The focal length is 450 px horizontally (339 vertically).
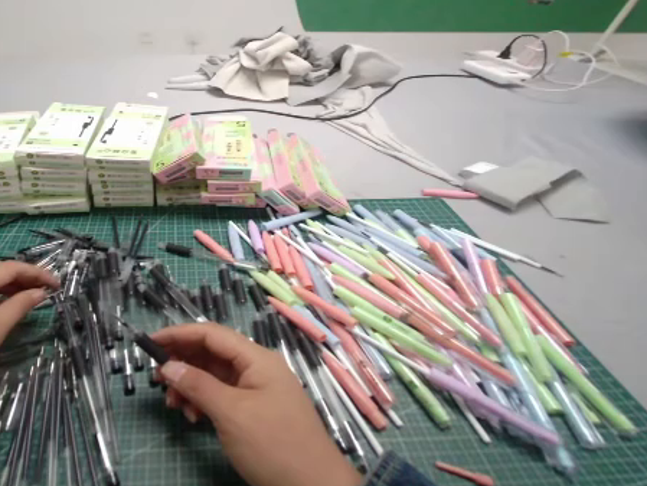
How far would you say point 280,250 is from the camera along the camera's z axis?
0.505 meters

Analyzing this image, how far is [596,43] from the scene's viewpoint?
1224 mm

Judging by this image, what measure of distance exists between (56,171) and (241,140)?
23.0 cm

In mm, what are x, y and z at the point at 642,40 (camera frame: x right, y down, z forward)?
(847, -721, 1309)

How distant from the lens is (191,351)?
0.342 m

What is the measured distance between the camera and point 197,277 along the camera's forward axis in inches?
18.27

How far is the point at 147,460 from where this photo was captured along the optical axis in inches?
13.61

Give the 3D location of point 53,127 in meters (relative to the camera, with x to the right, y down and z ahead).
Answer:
(-0.320, -0.172, 0.461)

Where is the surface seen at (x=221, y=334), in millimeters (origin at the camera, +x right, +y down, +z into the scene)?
(-69, 78, 324)

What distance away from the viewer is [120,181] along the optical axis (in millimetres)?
482

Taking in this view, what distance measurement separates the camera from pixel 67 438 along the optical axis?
0.338m

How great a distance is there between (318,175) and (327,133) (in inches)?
8.59

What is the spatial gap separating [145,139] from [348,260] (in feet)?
0.932

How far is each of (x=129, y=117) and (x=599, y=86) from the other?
3.479 feet

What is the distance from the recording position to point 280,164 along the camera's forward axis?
57.2cm

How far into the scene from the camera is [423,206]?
634 mm
